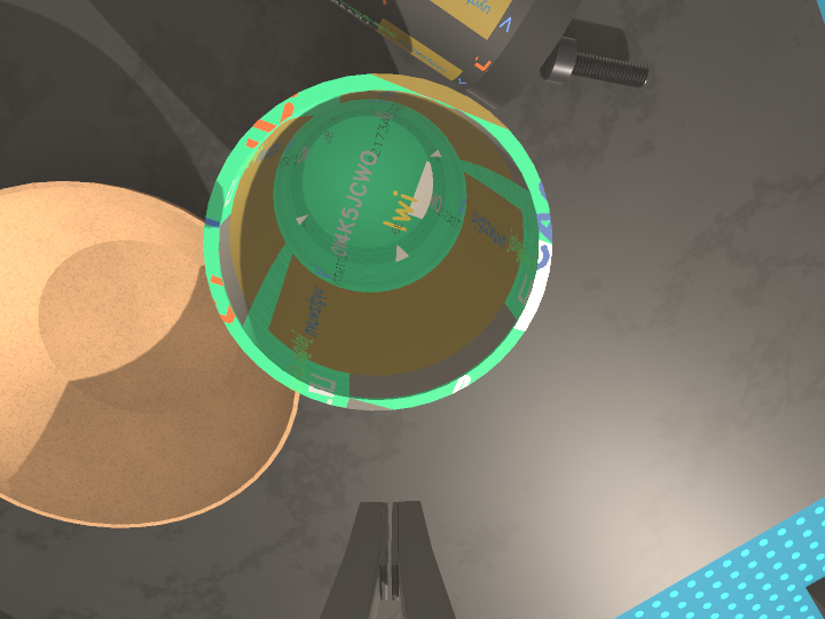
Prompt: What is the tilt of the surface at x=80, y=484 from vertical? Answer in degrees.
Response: 30

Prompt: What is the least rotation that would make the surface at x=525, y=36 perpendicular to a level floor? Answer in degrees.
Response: 74

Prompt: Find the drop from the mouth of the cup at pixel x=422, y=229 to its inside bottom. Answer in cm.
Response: 12.6

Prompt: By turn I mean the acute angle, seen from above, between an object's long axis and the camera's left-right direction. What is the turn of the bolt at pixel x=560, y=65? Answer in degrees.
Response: 10

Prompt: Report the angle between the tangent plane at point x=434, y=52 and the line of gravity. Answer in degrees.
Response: 28

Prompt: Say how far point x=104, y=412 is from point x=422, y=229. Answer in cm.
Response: 19.3

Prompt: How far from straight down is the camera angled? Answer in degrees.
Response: 23

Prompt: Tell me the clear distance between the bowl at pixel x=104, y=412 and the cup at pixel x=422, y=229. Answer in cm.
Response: 1.0

